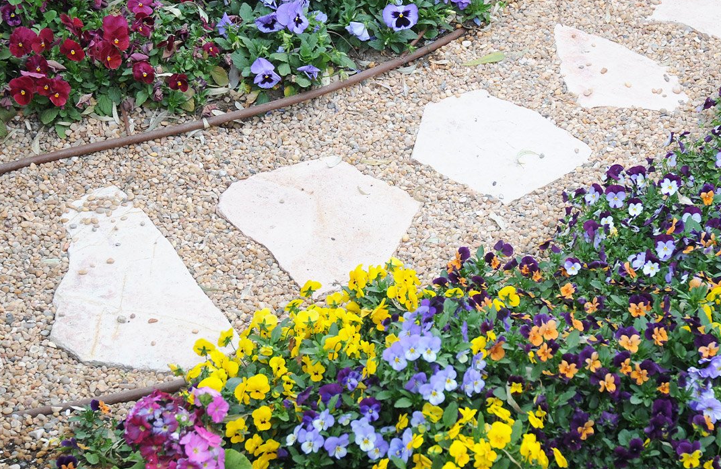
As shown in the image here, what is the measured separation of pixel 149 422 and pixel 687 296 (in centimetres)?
137

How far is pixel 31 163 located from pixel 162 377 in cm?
109

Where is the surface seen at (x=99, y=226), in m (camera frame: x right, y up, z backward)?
(-0.85, 0.03, -2.73)

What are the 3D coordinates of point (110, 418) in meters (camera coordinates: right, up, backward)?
(-0.64, -0.47, -2.14)

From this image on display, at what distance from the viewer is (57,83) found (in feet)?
9.76

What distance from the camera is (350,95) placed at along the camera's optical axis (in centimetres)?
323

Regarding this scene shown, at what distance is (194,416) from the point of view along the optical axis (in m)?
1.83

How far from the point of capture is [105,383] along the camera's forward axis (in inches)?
89.9

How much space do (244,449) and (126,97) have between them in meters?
1.70

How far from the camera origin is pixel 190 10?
129 inches

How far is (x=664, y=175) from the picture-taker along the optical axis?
2.60 m

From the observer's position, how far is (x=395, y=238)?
2.67 m

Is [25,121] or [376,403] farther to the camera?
[25,121]

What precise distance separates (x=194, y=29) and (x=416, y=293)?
5.46 feet

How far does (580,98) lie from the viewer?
3.15 m

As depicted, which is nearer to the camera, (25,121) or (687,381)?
(687,381)

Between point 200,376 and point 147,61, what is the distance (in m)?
1.43

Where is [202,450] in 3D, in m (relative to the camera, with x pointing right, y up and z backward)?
(-0.33, -0.46, -1.75)

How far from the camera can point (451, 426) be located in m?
1.73

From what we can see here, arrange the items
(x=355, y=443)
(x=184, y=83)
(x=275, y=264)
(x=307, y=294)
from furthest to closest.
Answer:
(x=184, y=83)
(x=275, y=264)
(x=307, y=294)
(x=355, y=443)

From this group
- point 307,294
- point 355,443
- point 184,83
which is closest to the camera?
point 355,443

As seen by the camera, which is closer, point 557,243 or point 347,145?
point 557,243

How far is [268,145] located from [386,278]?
1011 millimetres
